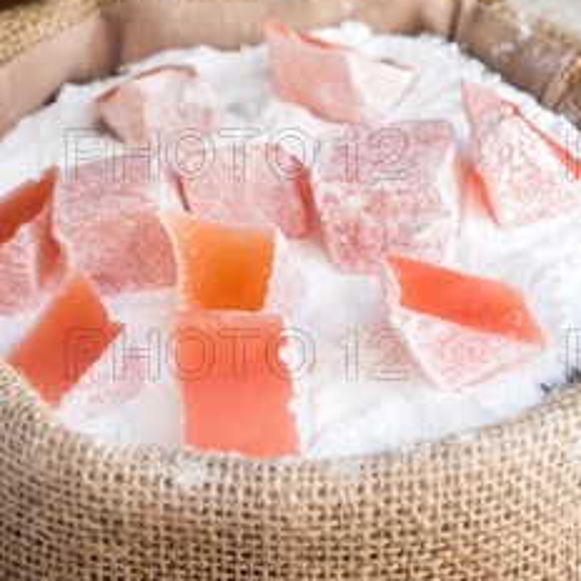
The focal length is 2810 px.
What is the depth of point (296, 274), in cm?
68.3
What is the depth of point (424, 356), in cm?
65.8
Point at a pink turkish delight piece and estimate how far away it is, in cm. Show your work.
Location: (459, 321)
Opposite edges: (384, 284), (534, 356)
Span in pixels = √((534 - 384)² + (356 - 284)²) = 166 px
True span ≈ 4.0 cm
Depth = focal length · true span / span in pixels = 2810 · 4.0 / 166 = 67.7 cm
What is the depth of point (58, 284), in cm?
68.4
